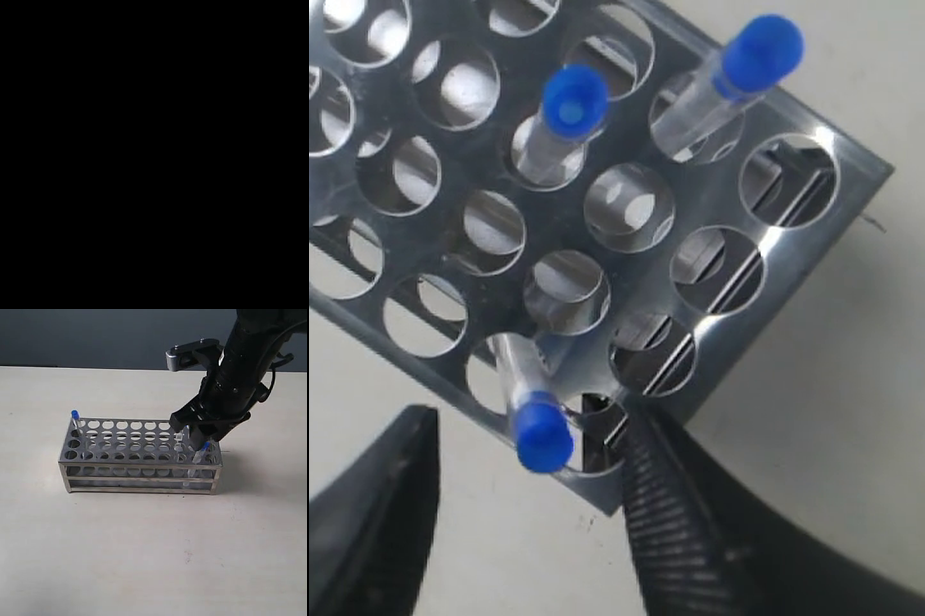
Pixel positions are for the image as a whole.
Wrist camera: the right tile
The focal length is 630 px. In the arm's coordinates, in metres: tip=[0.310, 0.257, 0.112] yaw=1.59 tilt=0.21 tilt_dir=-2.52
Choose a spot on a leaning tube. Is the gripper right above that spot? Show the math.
Leaning tube: at (529, 386)
Spot straight below the gripper: (536, 440)
Error right in the picture ≈ -0.003 m
Error up in the picture ≈ 0.006 m
Picture right, in the arm's axes = (cos(yaw), sin(yaw)) = (cos(1.59), sin(1.59)) = (-0.019, 1.000)
Picture up, in the arm's axes = (-sin(yaw), cos(yaw)) = (-1.000, -0.019)
Move = error right × picture right + error up × picture up = -0.003 × (-0.019, 1.000) + 0.006 × (-1.000, -0.019) = (-0.006, -0.003) m
Goal = tip + move = (0.310, 0.257) + (-0.006, -0.003) = (0.304, 0.254) m
Length of the move = √((-0.006)² + (-0.003)²) = 0.007 m
Lined up (within 0.02 m)? 0.007 < 0.02, so yes
